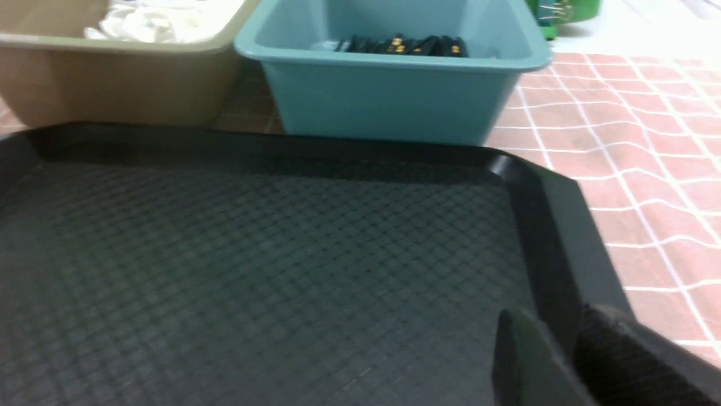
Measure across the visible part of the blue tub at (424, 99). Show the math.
True span ≈ 18.5 cm
Edges: (265, 72), (523, 72)
Span in the image = 523 - 265 = 258 px
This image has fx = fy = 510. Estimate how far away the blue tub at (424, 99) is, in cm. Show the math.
Distance = focal length × true span / span in the image = 510 × 18.5 / 258 = 36.6 cm
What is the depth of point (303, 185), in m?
0.39
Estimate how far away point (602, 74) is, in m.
0.57
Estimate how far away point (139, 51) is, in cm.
36.0
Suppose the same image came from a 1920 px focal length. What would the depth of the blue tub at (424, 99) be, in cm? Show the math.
Distance = focal length × true span / span in the image = 1920 × 18.5 / 258 = 137.7 cm
